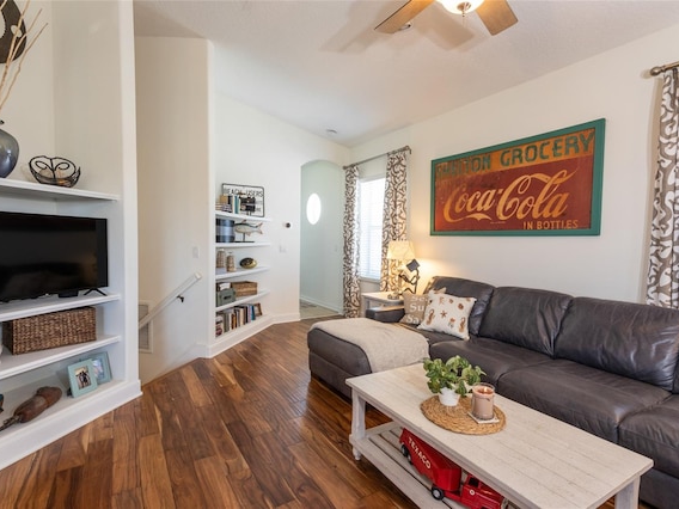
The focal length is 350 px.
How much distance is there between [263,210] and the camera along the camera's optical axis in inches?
194

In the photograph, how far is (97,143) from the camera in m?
2.58

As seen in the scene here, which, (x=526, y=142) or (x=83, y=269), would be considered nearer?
(x=83, y=269)

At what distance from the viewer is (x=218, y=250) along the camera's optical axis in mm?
4298

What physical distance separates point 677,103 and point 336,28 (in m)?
2.50

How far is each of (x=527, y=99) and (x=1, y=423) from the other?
4.66 metres

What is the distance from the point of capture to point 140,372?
402cm

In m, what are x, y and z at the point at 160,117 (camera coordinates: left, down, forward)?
(1.88, -1.44, 3.69)

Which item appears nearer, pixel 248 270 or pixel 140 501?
pixel 140 501

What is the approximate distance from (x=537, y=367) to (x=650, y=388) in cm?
60

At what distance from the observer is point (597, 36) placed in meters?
2.52

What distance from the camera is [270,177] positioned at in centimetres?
505

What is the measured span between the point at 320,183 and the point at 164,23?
359 centimetres

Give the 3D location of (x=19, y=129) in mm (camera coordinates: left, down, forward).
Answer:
(2230, -873, 2470)

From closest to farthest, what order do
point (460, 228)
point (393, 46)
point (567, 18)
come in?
1. point (567, 18)
2. point (393, 46)
3. point (460, 228)

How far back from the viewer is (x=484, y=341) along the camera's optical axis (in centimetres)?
296

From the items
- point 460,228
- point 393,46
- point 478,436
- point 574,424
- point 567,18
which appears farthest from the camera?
point 460,228

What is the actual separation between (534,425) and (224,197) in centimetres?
395

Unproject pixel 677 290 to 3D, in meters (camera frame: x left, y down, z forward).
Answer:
(-2.28, 0.25, 2.30)

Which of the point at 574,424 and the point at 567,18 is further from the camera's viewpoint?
the point at 567,18

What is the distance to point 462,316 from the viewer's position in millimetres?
3116

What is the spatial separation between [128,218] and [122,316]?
73 centimetres

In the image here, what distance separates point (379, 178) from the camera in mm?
5250
